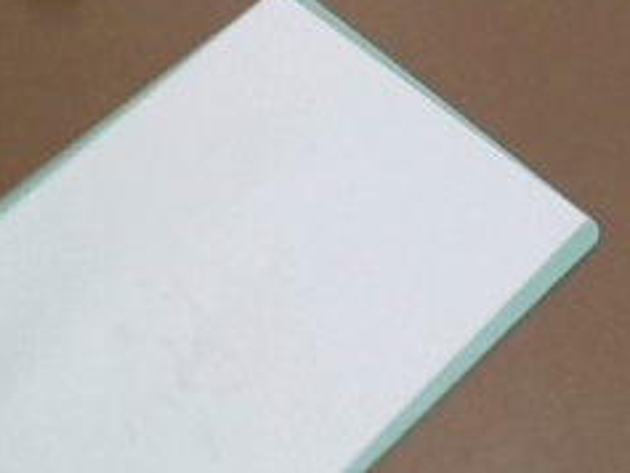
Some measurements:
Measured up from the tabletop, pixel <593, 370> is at 0 mm.
